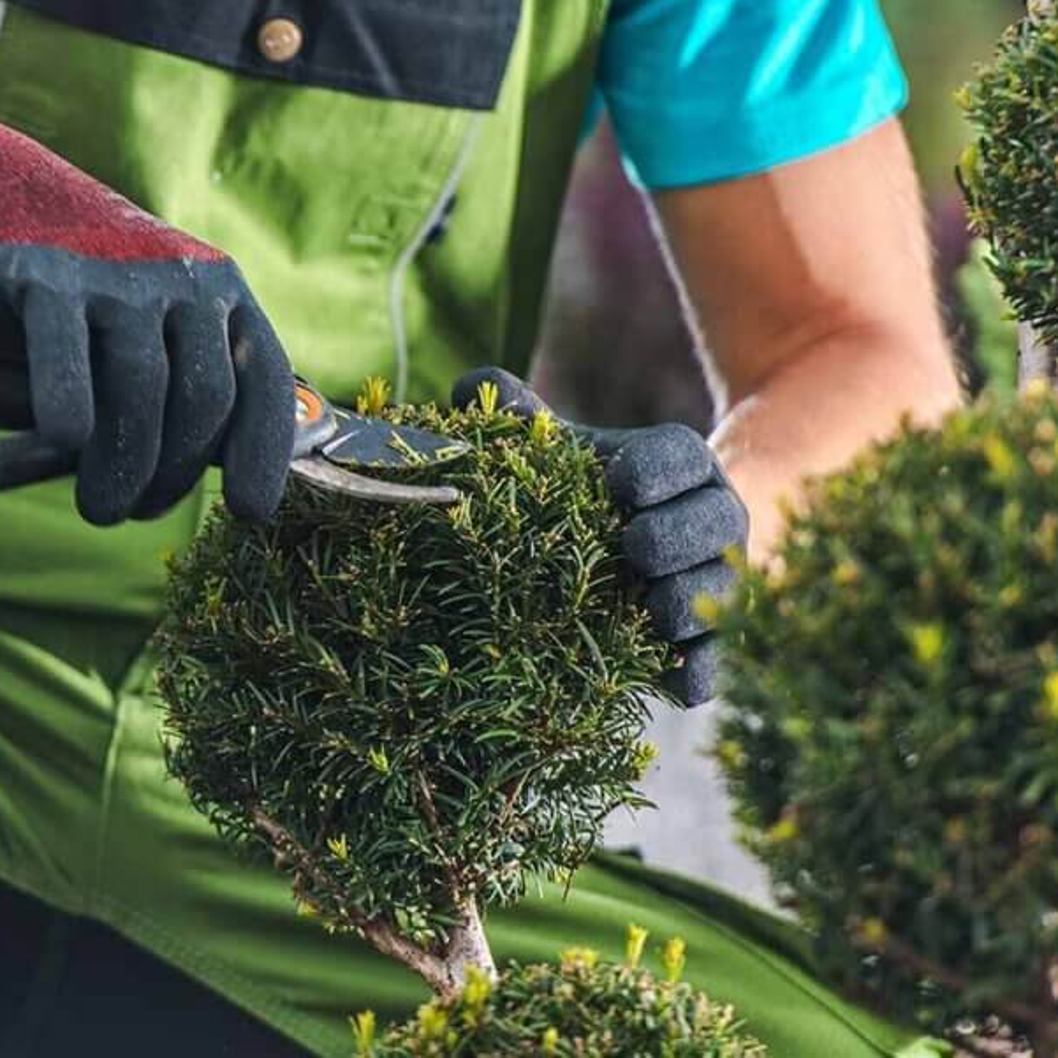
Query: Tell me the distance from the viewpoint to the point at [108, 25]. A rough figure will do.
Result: 1.8 metres
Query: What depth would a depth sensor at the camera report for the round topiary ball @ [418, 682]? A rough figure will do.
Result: 1.4 metres
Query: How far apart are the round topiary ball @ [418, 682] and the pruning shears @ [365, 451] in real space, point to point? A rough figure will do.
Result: 0.1 metres
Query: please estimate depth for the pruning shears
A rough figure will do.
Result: 1.4 metres
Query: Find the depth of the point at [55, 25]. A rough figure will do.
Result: 1.8 metres
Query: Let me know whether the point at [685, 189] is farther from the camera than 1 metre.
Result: Yep
